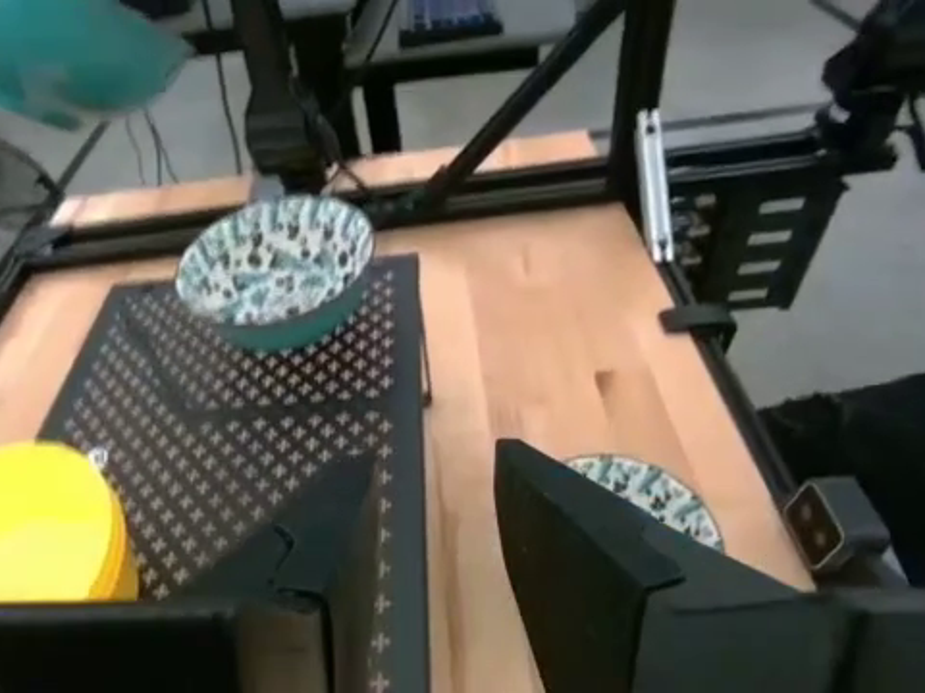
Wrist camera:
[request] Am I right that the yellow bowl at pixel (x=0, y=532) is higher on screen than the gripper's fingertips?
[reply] no
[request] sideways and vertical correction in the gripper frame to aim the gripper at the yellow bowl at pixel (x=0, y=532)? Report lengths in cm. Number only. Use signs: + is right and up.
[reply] [-16.3, -10.2]
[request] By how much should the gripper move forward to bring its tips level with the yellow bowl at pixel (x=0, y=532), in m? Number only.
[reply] 0.117
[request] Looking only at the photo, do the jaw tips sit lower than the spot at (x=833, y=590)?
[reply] no
